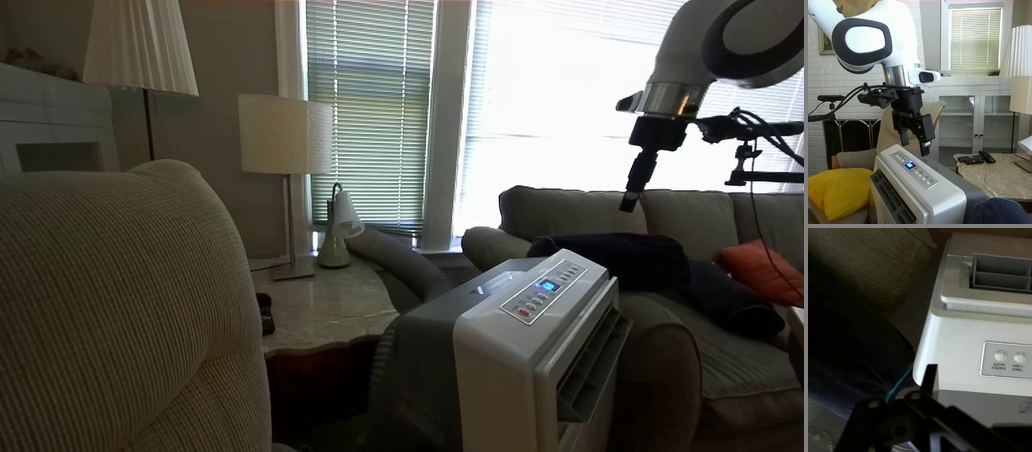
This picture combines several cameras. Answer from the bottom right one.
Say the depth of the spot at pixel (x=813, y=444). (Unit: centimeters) ~122.6 cm
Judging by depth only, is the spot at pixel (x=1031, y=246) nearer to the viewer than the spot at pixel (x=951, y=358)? nope
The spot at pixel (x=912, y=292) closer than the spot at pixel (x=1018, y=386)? nope
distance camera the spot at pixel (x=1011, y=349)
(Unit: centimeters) ~29.3 cm
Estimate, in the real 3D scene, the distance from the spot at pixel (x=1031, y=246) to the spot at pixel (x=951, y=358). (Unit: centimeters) ~39.3 cm
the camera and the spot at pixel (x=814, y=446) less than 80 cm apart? nope
